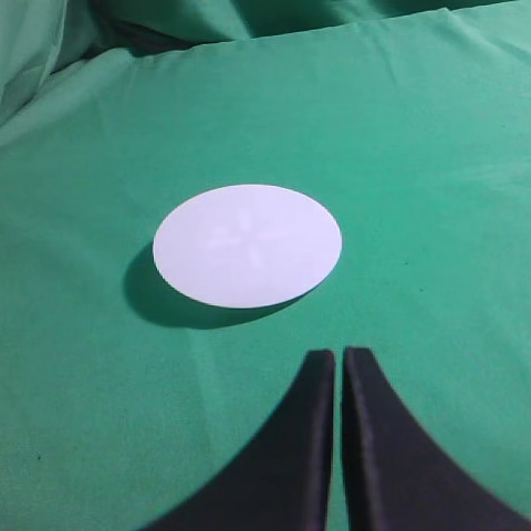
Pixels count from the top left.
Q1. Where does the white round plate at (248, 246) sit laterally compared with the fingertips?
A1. 0.056 meters to the left

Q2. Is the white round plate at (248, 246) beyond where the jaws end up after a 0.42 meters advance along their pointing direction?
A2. no

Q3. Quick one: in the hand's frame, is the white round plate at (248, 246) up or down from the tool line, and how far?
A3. 0.049 meters down

